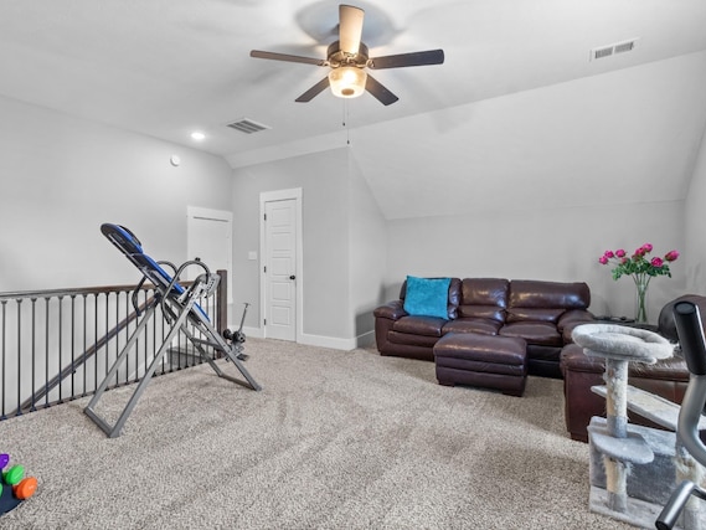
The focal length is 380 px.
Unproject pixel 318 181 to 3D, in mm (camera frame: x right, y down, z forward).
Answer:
(-486, -1167, 5272)

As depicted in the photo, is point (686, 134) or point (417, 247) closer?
point (686, 134)

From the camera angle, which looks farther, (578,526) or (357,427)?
(357,427)

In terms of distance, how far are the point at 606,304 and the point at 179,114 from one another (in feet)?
18.1

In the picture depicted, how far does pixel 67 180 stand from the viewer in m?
4.20

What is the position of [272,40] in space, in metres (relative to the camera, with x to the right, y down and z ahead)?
(-0.61, -1.70, 2.84)

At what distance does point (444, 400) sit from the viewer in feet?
10.4

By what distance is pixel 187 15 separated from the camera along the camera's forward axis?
2552 mm

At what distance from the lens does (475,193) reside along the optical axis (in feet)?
16.7

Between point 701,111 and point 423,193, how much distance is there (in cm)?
294

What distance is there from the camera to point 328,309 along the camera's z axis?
5.19 meters

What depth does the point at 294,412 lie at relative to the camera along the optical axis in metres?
2.93

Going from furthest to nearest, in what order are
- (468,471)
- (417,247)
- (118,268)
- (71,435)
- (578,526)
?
(417,247) > (118,268) > (71,435) > (468,471) > (578,526)

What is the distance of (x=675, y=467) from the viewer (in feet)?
5.85

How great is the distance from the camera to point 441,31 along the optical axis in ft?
8.91

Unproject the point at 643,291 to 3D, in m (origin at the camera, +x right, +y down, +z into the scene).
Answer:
(3.06, 0.27, 3.94)

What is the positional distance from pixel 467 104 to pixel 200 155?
3.84 meters

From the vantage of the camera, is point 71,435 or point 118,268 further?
point 118,268

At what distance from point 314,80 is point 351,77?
0.97 m

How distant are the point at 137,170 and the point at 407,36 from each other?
3808 mm

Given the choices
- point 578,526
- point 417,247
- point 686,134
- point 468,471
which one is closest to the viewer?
point 578,526

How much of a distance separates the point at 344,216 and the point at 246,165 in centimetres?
204

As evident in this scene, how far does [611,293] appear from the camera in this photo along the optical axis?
457 cm
